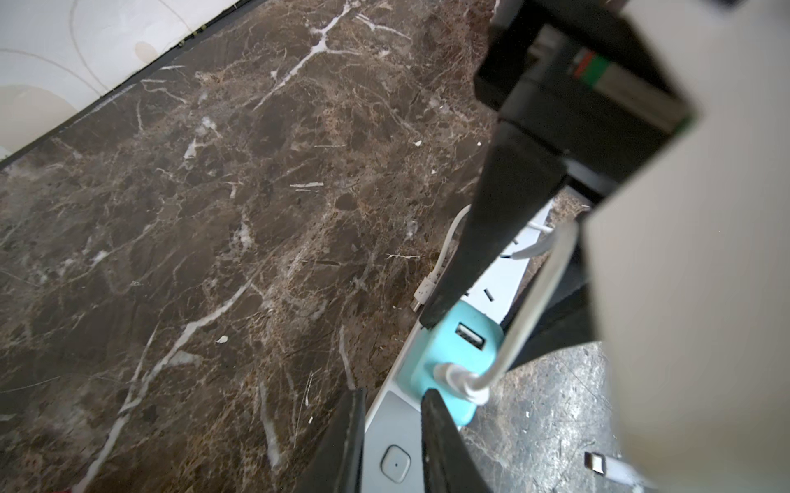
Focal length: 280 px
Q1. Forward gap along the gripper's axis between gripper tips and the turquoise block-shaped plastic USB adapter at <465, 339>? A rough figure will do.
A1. Around 2 centimeters

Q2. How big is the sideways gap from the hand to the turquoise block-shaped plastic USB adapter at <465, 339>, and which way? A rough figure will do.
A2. 3 centimeters right

